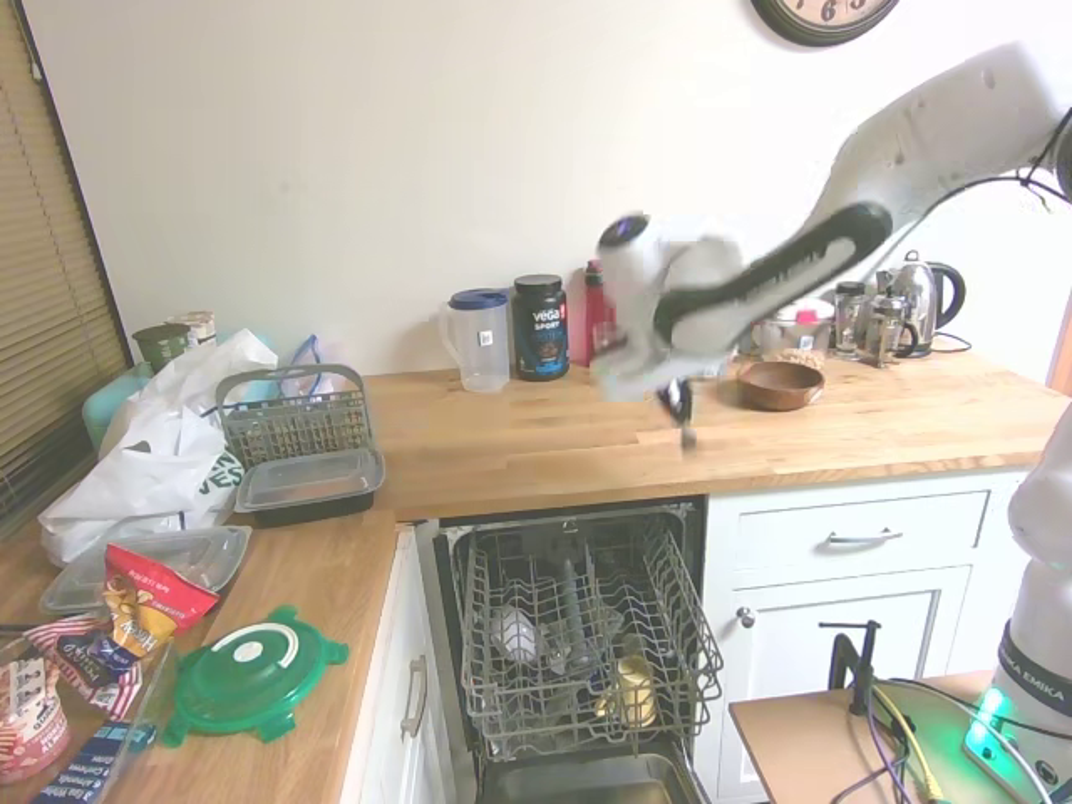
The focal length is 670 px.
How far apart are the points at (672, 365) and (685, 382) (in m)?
0.05
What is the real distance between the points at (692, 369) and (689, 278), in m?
0.23
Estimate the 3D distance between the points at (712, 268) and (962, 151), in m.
0.25
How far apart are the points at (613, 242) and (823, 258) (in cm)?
24.5
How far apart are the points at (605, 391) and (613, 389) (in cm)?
1.2
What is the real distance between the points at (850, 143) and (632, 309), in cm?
29.8
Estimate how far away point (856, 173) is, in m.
0.64
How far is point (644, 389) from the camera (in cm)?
96.0
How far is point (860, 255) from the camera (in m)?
0.65
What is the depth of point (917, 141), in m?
0.62
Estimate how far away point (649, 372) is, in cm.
94.2
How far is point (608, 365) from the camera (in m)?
0.92
